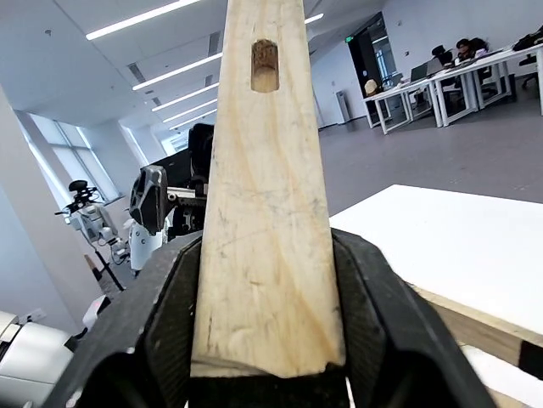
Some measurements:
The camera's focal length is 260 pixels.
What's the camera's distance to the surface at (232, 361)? 6.6 centimeters.
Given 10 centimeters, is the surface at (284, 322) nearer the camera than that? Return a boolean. True
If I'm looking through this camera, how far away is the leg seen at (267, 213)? 8.1 centimeters.
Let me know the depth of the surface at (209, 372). 6.5 centimeters.
